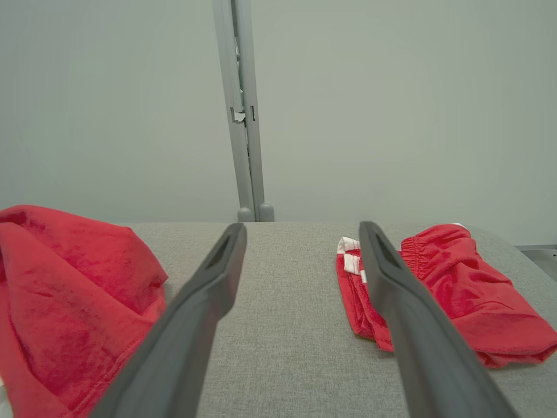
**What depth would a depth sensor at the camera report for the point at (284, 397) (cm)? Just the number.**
20.6

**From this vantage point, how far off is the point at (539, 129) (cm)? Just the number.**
65.3

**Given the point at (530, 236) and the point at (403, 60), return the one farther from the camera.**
point at (530, 236)

